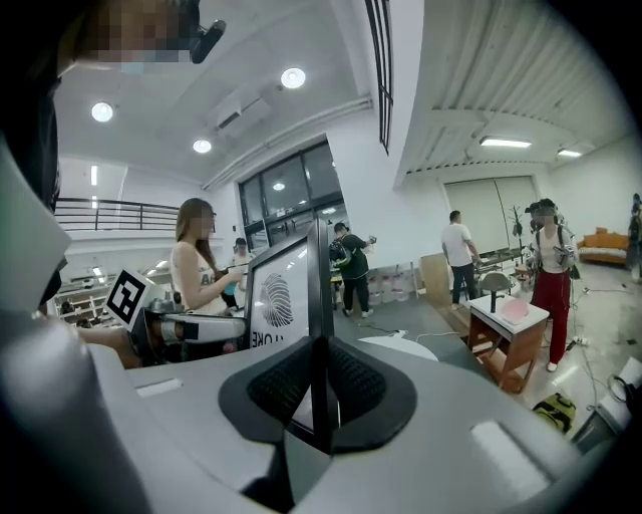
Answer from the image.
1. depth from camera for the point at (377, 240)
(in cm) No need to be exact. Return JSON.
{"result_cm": 336}
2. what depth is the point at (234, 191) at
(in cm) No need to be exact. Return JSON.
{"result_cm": 463}
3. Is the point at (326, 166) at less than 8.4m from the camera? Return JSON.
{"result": true}
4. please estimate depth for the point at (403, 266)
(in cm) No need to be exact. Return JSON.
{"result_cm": 289}
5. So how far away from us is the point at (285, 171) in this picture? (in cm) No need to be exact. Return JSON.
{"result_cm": 428}
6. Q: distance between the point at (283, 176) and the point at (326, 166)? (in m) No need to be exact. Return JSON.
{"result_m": 1.42}
